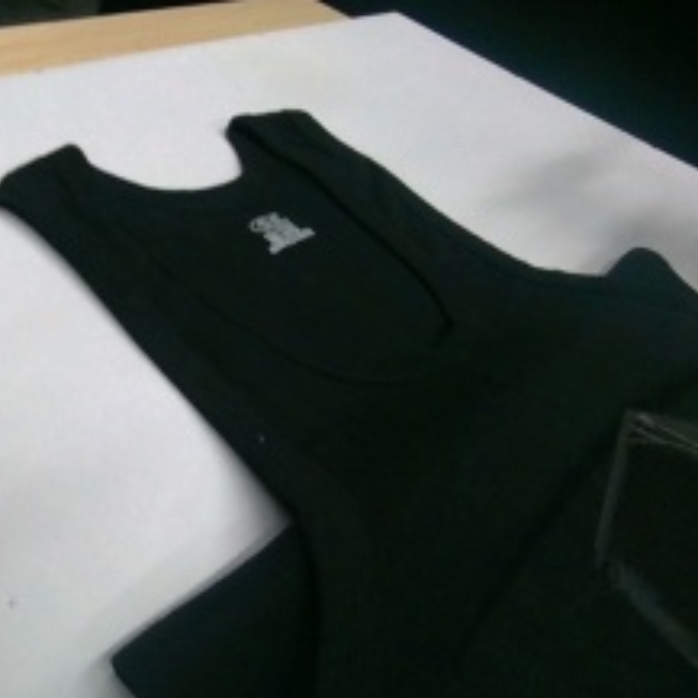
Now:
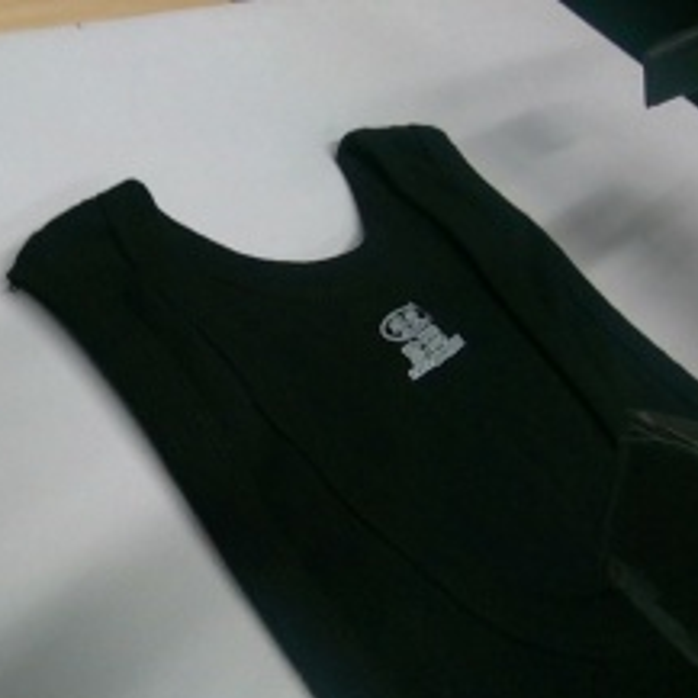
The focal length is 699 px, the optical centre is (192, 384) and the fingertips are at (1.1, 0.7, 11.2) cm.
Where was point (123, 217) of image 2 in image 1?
[66, 168]
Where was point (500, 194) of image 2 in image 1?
[349, 147]
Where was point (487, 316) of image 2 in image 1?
[332, 217]
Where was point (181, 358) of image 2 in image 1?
[105, 239]
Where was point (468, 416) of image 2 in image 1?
[311, 271]
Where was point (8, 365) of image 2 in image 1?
out of view
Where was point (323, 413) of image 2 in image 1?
[203, 267]
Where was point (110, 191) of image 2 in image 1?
[57, 152]
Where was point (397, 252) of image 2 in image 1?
[265, 183]
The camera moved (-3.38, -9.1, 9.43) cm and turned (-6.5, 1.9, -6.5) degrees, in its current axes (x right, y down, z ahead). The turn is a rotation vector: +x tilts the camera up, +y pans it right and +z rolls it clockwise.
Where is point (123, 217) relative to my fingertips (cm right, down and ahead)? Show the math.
Same point in image 1: (66, 168)
Lens distortion: small
Without the rotation = (66, 168) rotated by (6.5, -1.9, 6.5) degrees = (67, 61)
Disparity in y = 61 - 217 = -156 px
Pixels from centre = 61 - 384 = -323 px
Depth = (focal length * move down - pixels from centre * move ahead) / disparity = (699 * (-9.1) - (-323) * 9.43) / (-156) = (-6360.9 - (-3045.89)) / (-156) = -3315.01 / (-156) = 21.3 cm
Right of the camera = (x - centre x) * depth / focal length = (123 - 192) * 21.3 / 699 = -2.1 cm
Down from the camera = (y - centre y) * depth / focal length = (217 - 384) * 21.3 / 699 = -5.1 cm
From the fingertips = (right, down, depth) - fingertips = (-2.1, -5.1, 21.3) - (1.1, 0.7, 11.2) = (-3.2, -5.8, 10.1) cm
Between the fingers? no
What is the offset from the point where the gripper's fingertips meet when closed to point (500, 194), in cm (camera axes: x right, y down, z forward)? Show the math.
Same point in image 1: (349, 147)
Lens distortion: small
Without the rotation = (349, 147) rotated by (6.5, -1.9, 6.5) degrees = (363, 76)
Disparity in x = 363 - 500 = -137 px
Pixels from centre = 363 - 192 = 171 px
Depth = (focal length * move right - pixels from centre * move ahead) / disparity = (699 * (-3.38) - 171 * 9.43) / (-137) = (-2362.62 - 1612.53) / (-137) = -3975.15 / (-137) = 29.0 cm
Right of the camera = (x - centre x) * depth / focal length = (500 - 192) * 29.0 / 699 = 12.8 cm
Down from the camera = (y - centre y) * depth / focal length = (194 - 384) * 29.0 / 699 = -7.9 cm
From the fingertips = (right, down, depth) - fingertips = (12.8, -7.9, 29.0) - (1.1, 0.7, 11.2) = (11.7, -8.6, 17.8) cm
Between the fingers? no
